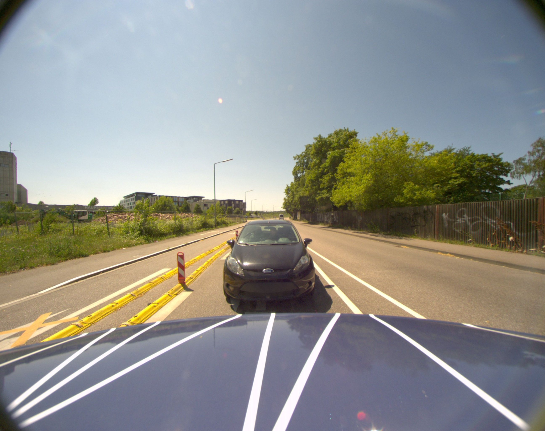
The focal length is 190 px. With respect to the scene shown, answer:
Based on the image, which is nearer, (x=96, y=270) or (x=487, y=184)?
(x=96, y=270)

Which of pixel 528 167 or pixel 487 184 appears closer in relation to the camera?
pixel 487 184

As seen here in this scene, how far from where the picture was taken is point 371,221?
17.1 m

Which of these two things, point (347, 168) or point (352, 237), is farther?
point (347, 168)

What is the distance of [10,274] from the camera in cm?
543

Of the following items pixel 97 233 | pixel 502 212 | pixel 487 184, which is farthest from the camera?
pixel 487 184

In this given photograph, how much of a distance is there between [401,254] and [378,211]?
27.6ft

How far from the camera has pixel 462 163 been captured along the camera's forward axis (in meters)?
45.6

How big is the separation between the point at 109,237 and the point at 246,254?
43.9 feet

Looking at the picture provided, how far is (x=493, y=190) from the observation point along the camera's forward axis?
4248 cm

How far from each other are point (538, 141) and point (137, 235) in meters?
80.8

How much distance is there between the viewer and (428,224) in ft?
37.6

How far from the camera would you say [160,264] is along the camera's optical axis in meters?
6.97

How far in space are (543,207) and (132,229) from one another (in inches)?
749

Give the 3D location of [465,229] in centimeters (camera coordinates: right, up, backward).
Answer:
(940, -58, -936)

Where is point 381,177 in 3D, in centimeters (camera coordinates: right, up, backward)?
(882, 325, -1560)

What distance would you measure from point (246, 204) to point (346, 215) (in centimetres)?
2875

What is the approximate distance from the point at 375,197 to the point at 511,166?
6592 centimetres

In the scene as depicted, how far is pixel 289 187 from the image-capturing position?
63.5 m

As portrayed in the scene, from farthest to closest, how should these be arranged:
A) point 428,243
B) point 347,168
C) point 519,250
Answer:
point 347,168, point 428,243, point 519,250

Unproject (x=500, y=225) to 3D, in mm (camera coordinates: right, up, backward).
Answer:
(9230, -337, -7772)

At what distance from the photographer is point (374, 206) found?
16.2 m

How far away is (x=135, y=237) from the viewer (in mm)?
11350
